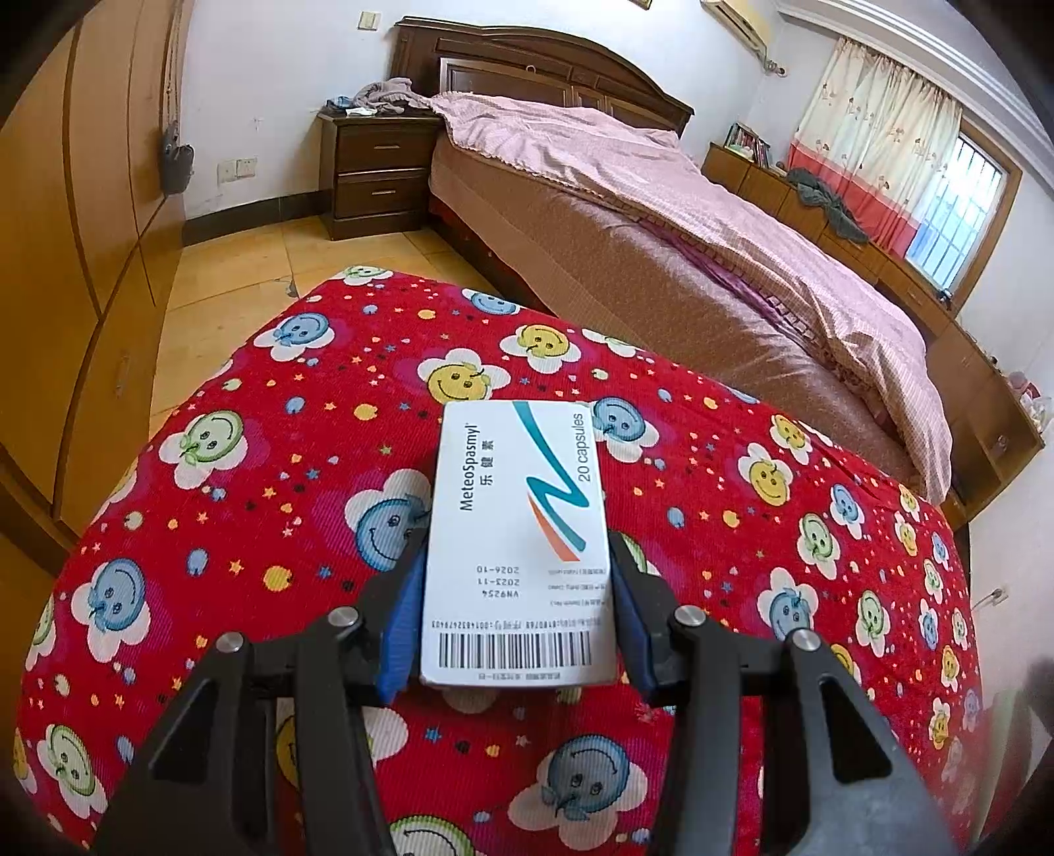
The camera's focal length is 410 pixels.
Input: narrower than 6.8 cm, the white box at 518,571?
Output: yes
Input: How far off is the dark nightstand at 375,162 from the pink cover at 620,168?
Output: approx. 87.8 cm
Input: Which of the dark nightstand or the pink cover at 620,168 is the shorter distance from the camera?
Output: the pink cover
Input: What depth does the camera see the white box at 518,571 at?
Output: approx. 9.9 cm
